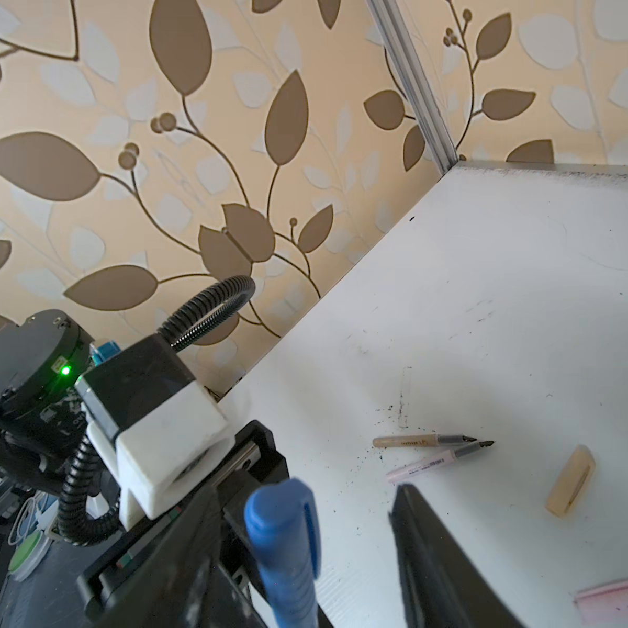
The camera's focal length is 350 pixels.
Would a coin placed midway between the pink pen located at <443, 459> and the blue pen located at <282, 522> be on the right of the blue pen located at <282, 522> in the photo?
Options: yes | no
yes
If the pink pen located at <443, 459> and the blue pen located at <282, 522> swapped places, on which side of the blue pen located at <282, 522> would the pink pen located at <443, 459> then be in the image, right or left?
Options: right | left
left
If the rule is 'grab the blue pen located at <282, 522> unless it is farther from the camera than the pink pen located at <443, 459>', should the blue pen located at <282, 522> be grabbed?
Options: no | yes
yes
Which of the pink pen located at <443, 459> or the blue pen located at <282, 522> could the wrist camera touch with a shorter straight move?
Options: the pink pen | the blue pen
the blue pen
